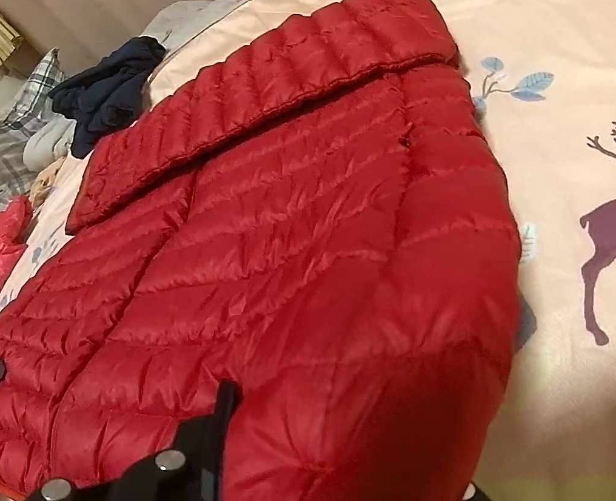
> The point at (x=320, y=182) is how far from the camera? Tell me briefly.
In this image, the depth of the point at (x=320, y=182) is roughly 0.191 metres.
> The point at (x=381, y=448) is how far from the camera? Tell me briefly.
In this image, the depth of the point at (x=381, y=448) is roughly 0.066 metres.
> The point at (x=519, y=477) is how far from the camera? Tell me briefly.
In this image, the depth of the point at (x=519, y=477) is roughly 0.087 metres.
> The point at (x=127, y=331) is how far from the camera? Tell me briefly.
In this image, the depth of the point at (x=127, y=331) is roughly 0.177 metres.
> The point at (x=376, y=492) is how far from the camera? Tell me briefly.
In this image, the depth of the point at (x=376, y=492) is roughly 0.058 metres.
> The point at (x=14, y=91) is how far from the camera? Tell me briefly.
In this image, the depth of the point at (x=14, y=91) is roughly 1.219 metres.
